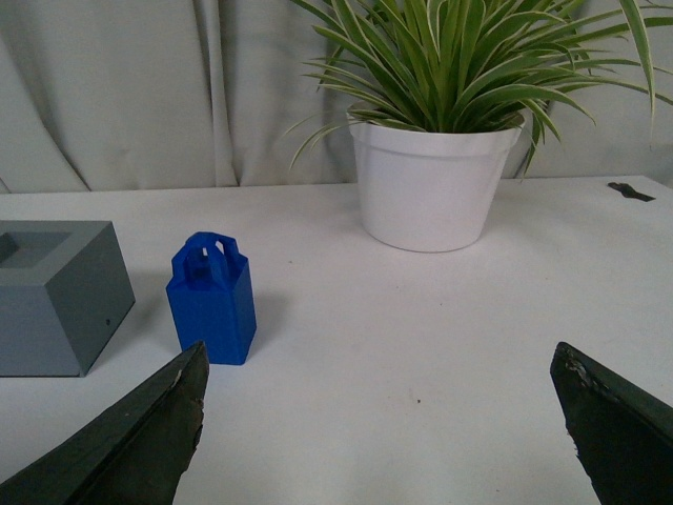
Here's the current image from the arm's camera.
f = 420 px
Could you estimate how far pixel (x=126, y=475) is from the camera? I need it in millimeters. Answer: The camera is 67 mm from pixel (x=126, y=475).
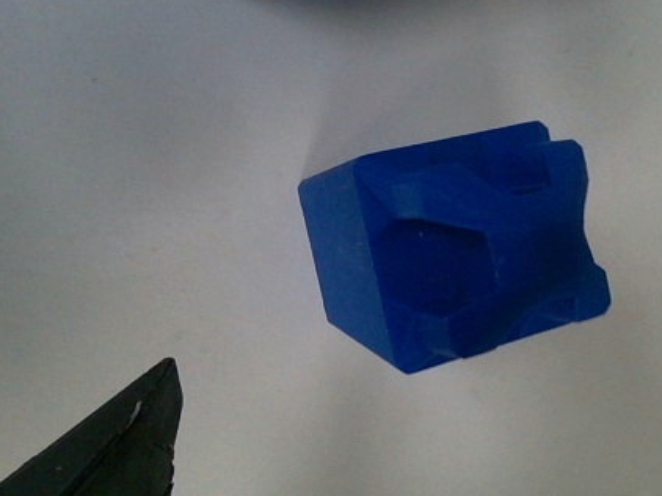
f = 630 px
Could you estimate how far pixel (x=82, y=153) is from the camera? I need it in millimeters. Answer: The camera is 174 mm from pixel (x=82, y=153).
